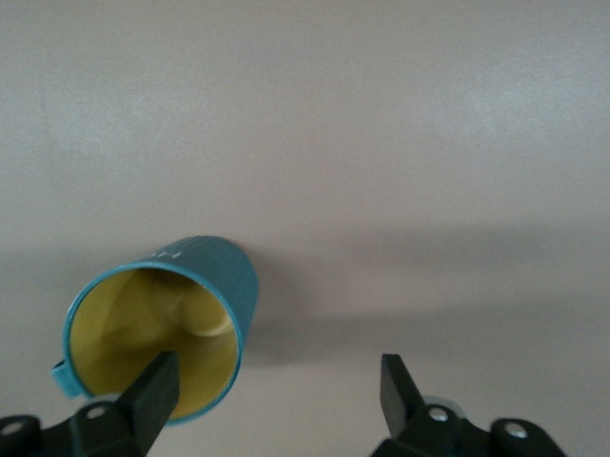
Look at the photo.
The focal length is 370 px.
(1) distance from camera to pixel <175, 341>, in cm? Number only.
Solution: 24.8
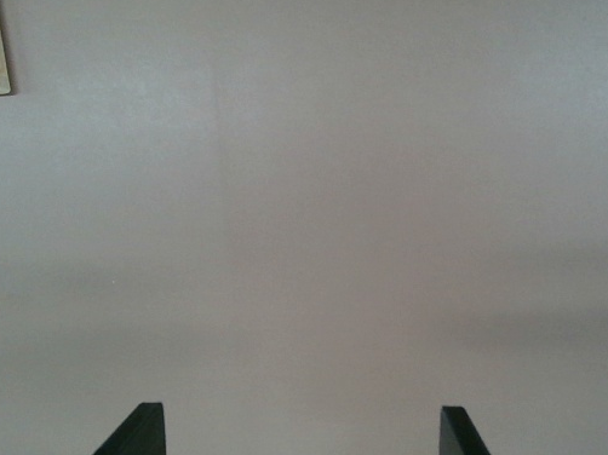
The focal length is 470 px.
(2) distance from camera to pixel <113, 173>, in cm? Number only.
Solution: 54.9
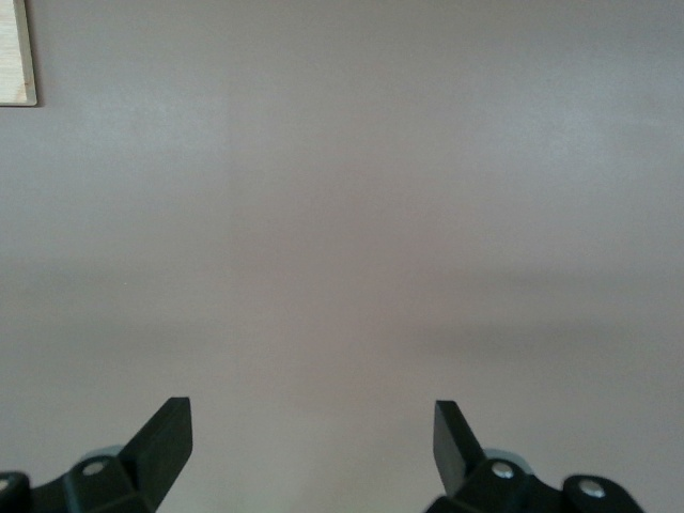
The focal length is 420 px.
(3) distance from camera to pixel <65, 157>, in cm? Number only.
Solution: 50.9
